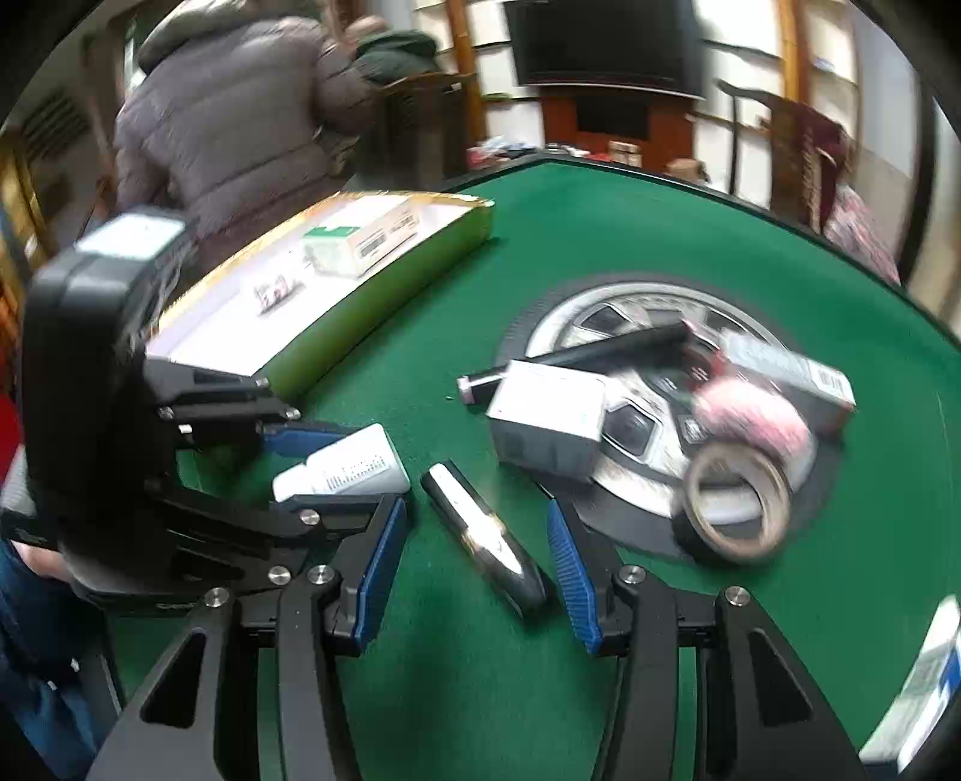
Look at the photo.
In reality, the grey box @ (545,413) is 45mm wide.
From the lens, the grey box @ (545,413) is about 140mm away.
